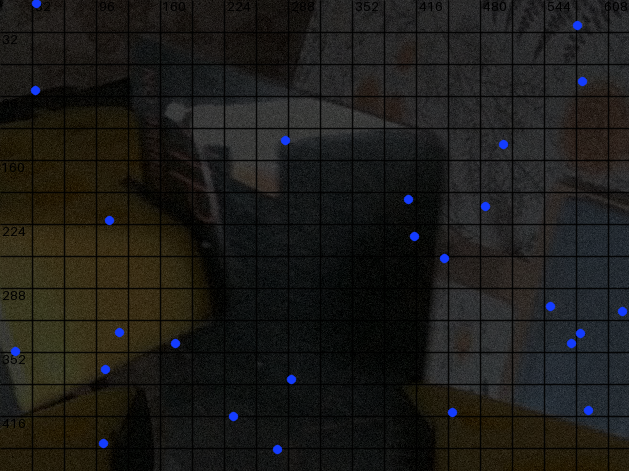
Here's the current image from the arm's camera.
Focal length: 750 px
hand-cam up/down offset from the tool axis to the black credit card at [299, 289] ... 0.5 inches up
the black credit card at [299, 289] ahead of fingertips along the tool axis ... 0.4 inches
